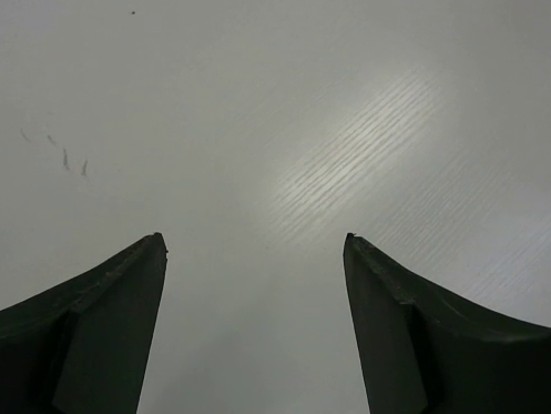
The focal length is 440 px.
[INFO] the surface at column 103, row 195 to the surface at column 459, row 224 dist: 290 mm.
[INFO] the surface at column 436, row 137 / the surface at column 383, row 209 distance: 78 mm.
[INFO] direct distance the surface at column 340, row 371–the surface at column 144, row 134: 245 mm.
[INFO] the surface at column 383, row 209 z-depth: 356 mm.
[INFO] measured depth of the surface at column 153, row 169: 351 mm.
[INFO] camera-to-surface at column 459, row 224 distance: 357 mm.
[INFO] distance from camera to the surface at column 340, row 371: 340 mm.
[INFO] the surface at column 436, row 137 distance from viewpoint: 365 mm.
